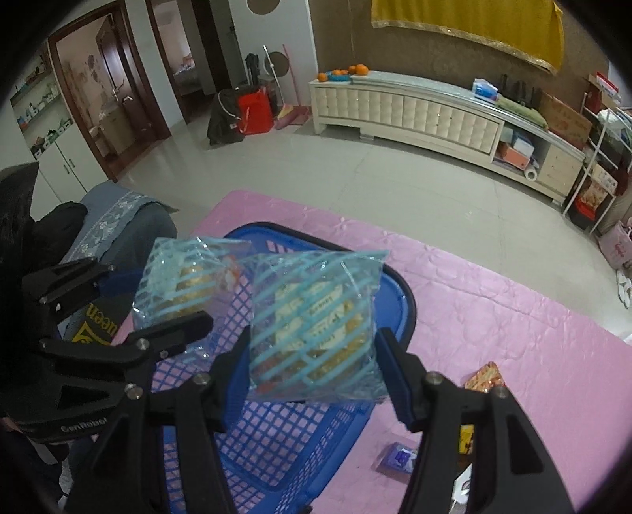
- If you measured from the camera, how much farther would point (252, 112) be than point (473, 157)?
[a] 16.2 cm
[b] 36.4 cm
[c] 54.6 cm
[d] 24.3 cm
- [b] 36.4 cm
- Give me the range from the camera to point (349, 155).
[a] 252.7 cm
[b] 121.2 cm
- [b] 121.2 cm
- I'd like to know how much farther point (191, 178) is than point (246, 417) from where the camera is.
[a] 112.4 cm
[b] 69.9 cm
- [a] 112.4 cm
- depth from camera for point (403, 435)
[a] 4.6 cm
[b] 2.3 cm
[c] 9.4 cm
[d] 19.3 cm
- [d] 19.3 cm
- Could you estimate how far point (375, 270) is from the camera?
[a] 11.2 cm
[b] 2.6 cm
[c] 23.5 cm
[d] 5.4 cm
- [a] 11.2 cm
